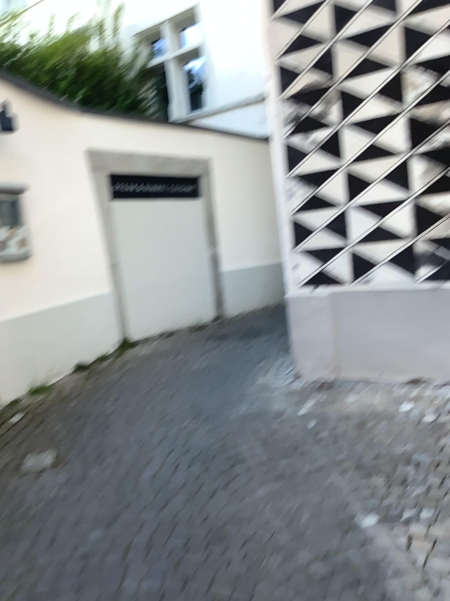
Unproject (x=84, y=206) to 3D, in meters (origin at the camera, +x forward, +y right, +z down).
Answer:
(4.98, -1.38, -0.86)

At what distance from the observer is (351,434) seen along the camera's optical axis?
2.77 meters

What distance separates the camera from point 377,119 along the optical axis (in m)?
3.21

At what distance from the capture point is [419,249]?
321cm

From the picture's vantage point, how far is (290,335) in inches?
152

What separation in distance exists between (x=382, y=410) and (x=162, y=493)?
1387 mm

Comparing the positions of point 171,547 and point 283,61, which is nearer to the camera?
point 171,547

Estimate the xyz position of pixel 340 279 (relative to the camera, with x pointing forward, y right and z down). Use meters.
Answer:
(3.56, 0.82, -0.10)

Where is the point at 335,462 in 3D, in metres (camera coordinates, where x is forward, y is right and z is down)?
(2.52, 0.56, 0.84)

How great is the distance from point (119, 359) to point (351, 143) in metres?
2.77

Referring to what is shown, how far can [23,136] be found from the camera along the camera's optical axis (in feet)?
13.6

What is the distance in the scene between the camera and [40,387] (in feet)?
13.0

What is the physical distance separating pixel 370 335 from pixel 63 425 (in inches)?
83.8

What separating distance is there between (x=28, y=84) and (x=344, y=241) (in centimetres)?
313

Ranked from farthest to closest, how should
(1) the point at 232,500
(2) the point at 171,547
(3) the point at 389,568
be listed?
(1) the point at 232,500 → (2) the point at 171,547 → (3) the point at 389,568

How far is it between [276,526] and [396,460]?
744 millimetres

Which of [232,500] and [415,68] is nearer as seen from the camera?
[232,500]

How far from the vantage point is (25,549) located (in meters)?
2.01

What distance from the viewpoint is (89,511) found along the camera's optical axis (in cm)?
223

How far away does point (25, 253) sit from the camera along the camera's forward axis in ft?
13.2

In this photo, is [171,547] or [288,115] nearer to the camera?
[171,547]

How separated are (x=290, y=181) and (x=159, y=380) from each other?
1.82 m

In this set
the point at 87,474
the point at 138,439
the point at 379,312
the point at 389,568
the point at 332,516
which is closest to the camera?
the point at 389,568
